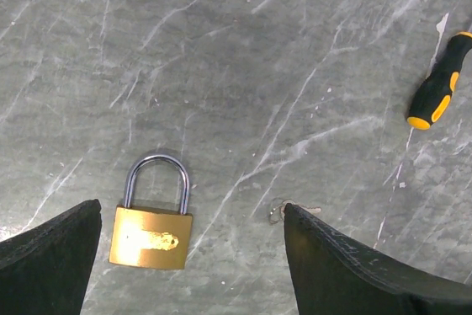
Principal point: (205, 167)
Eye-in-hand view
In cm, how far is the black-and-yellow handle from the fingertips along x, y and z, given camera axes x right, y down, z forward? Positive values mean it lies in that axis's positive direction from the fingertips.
(21.8, -8.4, 18.7)

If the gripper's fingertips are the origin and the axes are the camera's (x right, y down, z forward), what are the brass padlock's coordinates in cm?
(-4.1, 3.8, 16.3)

